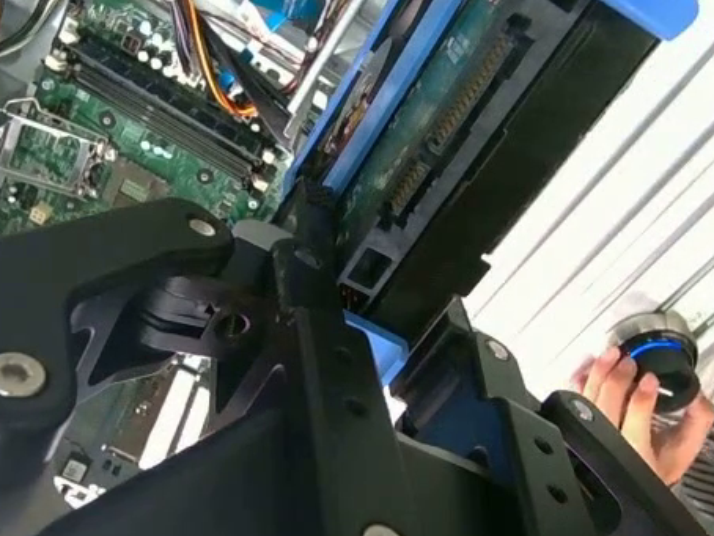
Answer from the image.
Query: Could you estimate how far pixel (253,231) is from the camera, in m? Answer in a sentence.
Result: From the lens, pixel (253,231) is about 0.122 meters away.
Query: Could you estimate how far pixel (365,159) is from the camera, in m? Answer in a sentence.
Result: From the lens, pixel (365,159) is about 0.147 meters away.
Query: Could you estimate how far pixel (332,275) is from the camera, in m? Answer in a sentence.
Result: From the lens, pixel (332,275) is about 0.116 meters away.
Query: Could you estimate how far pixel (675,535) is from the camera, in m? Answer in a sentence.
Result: From the lens, pixel (675,535) is about 0.093 meters away.
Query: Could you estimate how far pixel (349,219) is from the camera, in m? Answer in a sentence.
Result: From the lens, pixel (349,219) is about 0.138 meters away.
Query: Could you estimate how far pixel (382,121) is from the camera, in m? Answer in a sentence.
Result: From the lens, pixel (382,121) is about 0.143 meters away.
